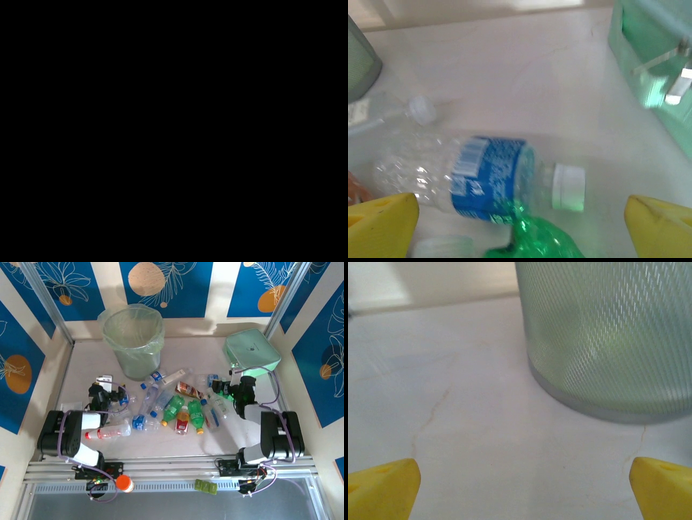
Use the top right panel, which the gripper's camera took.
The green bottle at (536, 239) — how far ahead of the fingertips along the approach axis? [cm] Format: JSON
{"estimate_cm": 0.8}
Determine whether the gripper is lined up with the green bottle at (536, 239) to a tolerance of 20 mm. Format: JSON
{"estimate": false}
